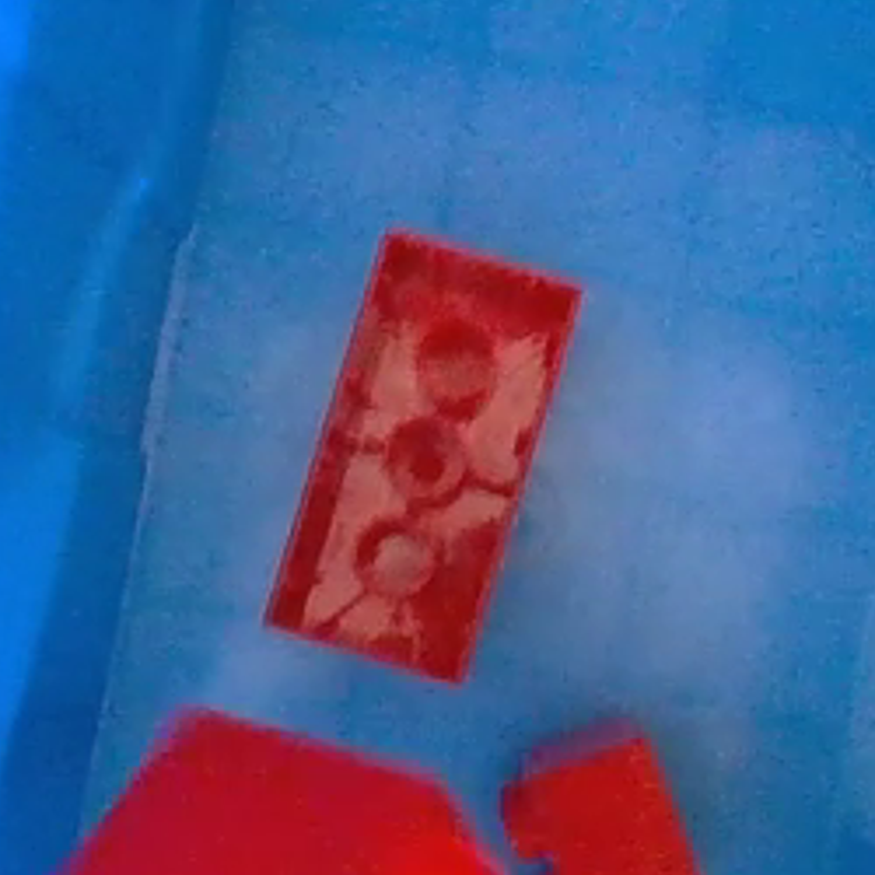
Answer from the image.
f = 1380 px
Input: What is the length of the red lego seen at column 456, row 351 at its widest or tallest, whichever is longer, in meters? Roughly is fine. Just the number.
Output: 0.06
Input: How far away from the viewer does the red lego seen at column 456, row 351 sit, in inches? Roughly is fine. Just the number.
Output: 8
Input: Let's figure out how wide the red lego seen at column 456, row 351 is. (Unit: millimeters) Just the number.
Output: 31
